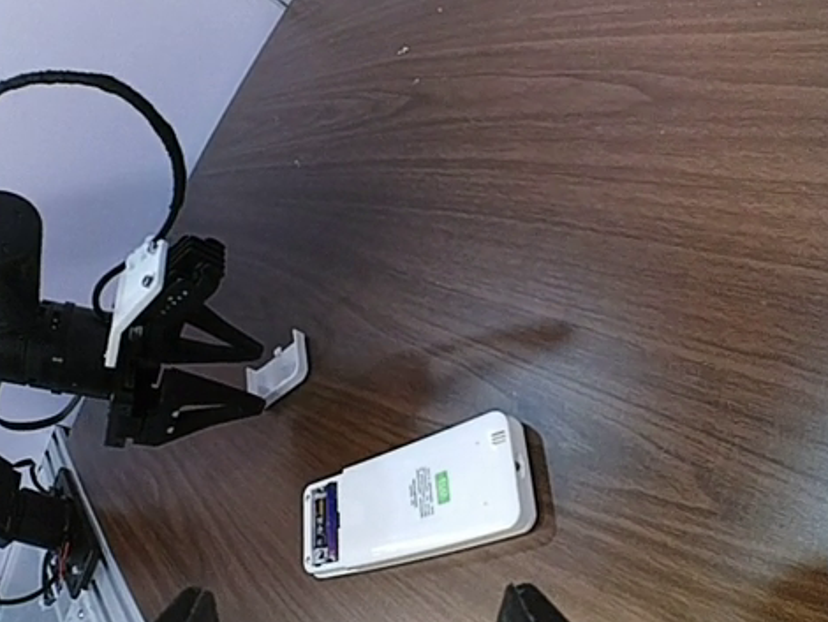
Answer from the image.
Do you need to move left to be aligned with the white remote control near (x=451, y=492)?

No.

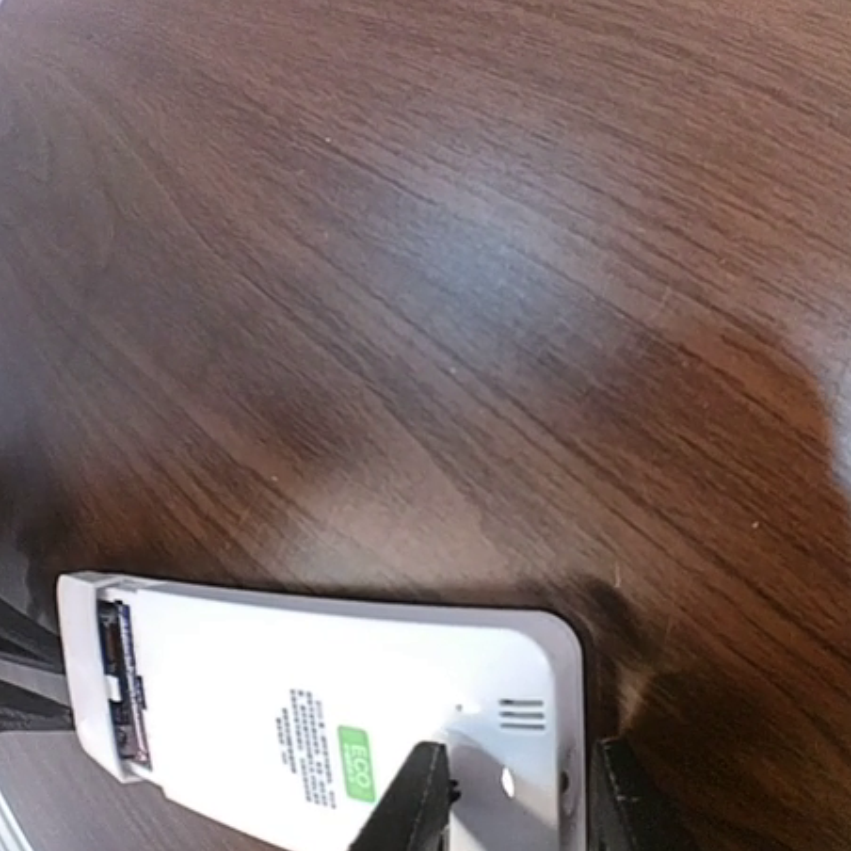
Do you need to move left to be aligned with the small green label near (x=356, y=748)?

Yes.

